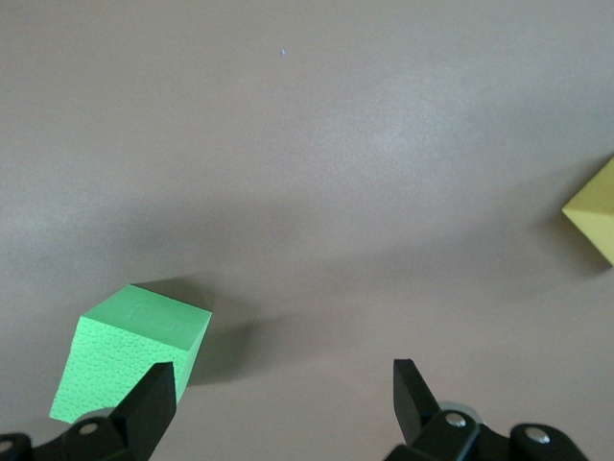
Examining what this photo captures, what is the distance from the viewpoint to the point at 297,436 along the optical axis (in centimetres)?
27.3

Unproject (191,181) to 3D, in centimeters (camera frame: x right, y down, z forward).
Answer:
(-7.8, -3.4, 24.5)

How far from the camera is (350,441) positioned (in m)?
0.276

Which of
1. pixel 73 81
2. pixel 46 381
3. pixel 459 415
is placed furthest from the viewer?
pixel 46 381

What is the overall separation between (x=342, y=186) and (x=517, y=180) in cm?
12.3

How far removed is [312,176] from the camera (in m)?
0.250

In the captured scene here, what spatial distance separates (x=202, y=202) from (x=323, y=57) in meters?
0.124

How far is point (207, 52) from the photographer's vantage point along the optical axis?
9.28 inches

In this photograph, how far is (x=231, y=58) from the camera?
23.7 centimetres

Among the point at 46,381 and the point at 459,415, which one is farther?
the point at 46,381

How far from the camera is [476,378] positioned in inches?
10.86

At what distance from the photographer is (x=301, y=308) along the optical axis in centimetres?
26.0

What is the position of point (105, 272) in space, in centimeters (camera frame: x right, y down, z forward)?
(-13.8, 2.7, 24.9)

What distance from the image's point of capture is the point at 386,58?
0.243 meters

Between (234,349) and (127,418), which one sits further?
(234,349)

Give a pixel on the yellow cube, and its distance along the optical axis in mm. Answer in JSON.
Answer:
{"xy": [594, 216], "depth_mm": 235}

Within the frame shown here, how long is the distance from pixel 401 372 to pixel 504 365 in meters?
0.185

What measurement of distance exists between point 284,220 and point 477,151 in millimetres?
141
